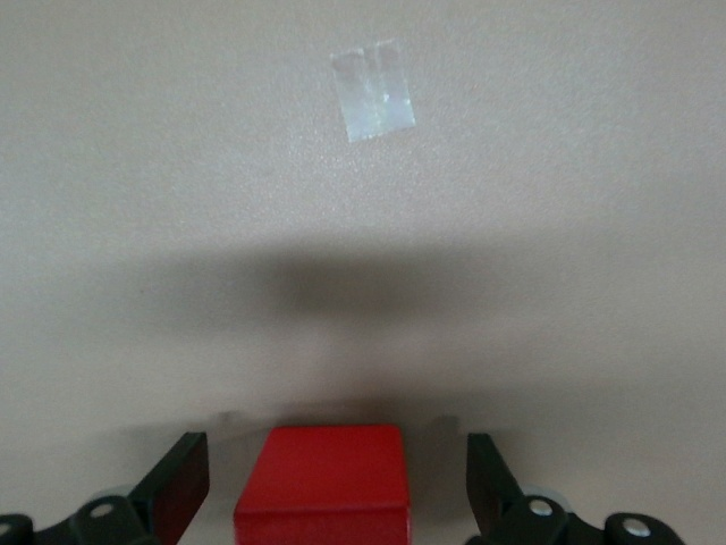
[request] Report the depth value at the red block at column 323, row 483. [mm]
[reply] 132 mm
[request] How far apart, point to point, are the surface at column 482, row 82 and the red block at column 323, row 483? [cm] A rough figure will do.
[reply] 14 cm
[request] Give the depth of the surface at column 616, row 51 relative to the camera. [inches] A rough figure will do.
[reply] 6 in
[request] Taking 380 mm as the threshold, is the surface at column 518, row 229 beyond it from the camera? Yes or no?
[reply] no
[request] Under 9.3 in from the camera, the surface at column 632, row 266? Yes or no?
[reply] yes
